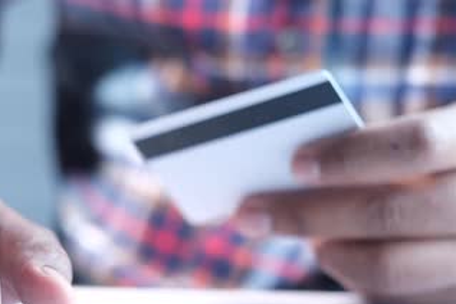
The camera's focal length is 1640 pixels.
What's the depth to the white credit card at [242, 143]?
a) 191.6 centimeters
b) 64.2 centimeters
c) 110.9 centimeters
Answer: b
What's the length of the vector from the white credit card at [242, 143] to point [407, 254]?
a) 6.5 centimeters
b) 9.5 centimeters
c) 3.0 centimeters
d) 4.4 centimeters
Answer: b
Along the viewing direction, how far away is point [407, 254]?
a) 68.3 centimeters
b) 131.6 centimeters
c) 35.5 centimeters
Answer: a
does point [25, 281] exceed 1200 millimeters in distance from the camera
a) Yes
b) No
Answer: b
